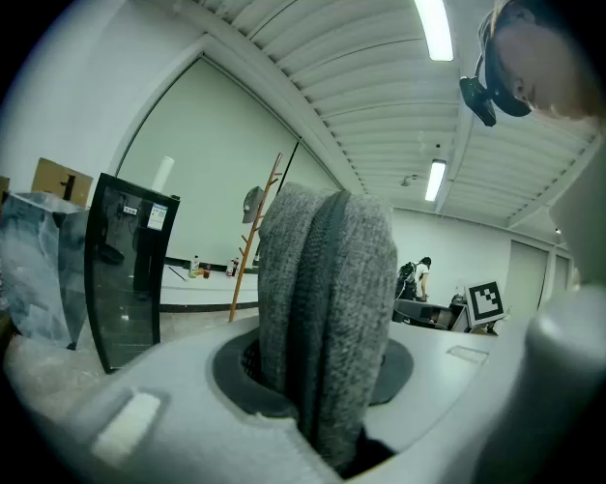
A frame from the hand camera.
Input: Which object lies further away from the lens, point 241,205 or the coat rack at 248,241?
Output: Point 241,205.
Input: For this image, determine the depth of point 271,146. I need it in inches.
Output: 66.7 inches.
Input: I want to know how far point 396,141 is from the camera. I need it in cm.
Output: 170.7 centimeters.
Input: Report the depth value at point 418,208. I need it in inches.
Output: 118.7 inches.
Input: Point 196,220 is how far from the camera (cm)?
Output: 130.4 centimeters.
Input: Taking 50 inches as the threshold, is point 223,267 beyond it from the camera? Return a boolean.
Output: True
